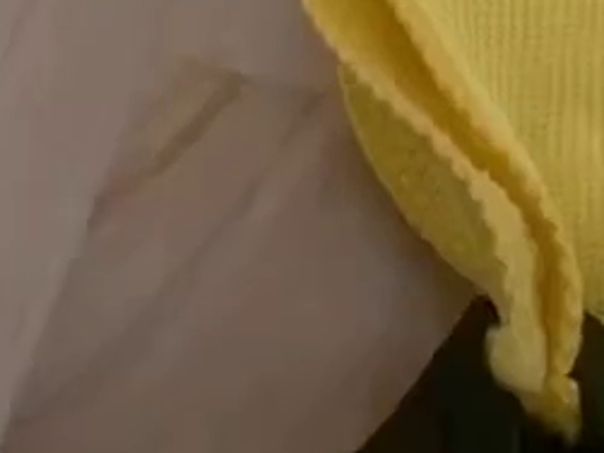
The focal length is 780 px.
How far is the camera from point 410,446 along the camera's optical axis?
0.07 meters

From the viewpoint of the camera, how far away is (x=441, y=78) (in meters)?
0.11

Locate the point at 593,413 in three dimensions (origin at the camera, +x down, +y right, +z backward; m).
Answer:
(0.018, 0.028, -0.073)

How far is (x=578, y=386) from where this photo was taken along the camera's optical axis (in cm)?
7.9

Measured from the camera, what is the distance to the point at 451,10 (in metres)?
0.11

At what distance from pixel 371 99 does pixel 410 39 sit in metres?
0.01

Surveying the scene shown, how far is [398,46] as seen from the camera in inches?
4.33

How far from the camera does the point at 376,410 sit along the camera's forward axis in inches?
4.10

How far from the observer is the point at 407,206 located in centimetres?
10.7

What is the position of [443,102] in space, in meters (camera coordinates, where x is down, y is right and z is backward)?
(-0.017, 0.020, -0.107)

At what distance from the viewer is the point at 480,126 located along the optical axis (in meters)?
0.10

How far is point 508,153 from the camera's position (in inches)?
4.05

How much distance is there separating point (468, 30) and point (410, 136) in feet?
0.07

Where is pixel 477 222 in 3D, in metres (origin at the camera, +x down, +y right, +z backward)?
(0.000, 0.023, -0.100)
